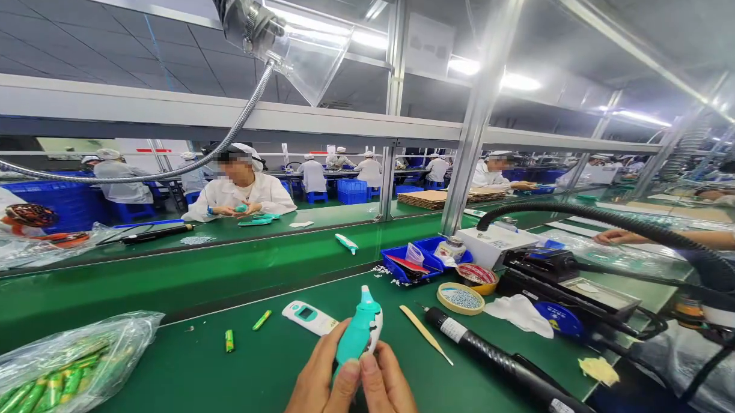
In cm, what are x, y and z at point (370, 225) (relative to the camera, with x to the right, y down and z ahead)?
(0.7, 11.6, 84.4)

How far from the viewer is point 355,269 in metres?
0.487

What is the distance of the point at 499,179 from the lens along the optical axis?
201.0 centimetres

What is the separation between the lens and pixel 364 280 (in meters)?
0.457

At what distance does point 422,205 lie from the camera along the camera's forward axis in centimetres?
119.6

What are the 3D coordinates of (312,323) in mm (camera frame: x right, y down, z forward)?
(-100, 279, 320)

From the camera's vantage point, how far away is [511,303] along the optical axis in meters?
0.391

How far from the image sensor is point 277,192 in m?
1.017

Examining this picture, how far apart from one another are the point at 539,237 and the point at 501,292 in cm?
39.3

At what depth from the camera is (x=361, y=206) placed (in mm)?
1136

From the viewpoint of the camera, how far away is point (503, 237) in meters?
0.559

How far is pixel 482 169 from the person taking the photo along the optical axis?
5.916ft

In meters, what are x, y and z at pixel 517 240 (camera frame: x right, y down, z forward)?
(0.406, 0.126, 0.555)
